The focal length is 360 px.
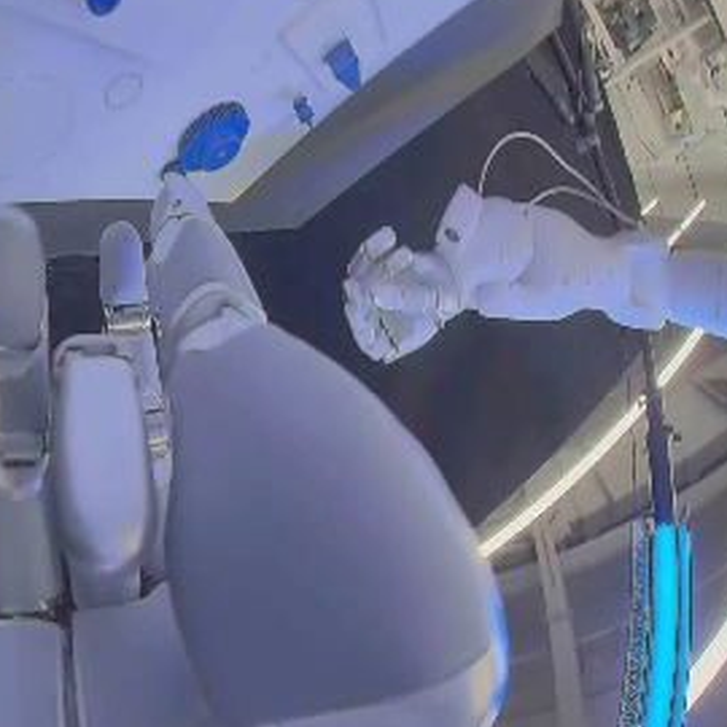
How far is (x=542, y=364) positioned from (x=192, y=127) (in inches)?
40.72

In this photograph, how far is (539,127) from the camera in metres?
0.699

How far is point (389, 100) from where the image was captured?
0.455 m

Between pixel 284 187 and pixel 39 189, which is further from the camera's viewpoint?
pixel 284 187

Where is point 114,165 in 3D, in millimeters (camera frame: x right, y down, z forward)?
(-169, -114, 197)

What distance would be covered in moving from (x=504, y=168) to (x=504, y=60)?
0.186 m

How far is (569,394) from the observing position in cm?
105.7

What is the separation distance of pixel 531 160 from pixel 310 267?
0.547m

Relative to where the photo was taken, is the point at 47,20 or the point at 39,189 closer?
the point at 47,20

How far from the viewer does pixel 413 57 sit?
0.368m

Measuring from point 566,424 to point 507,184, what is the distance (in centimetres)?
66.0

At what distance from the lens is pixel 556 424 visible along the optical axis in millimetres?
1091

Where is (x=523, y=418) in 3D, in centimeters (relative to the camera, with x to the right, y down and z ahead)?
(49.2, 13.3, 108.1)

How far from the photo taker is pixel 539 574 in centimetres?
281.0

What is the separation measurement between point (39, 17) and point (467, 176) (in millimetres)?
784

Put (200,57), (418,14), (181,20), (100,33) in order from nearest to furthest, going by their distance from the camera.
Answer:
1. (100,33)
2. (181,20)
3. (200,57)
4. (418,14)

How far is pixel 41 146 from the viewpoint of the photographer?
134 millimetres

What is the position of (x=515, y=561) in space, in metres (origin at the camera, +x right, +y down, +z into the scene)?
(1.358, 1.322, 2.908)

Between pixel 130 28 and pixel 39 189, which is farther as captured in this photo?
pixel 39 189

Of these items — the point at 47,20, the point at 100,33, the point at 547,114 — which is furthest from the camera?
the point at 547,114

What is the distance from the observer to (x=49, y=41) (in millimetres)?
92

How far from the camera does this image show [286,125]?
32.4 centimetres

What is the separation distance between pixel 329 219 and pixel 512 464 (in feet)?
2.708
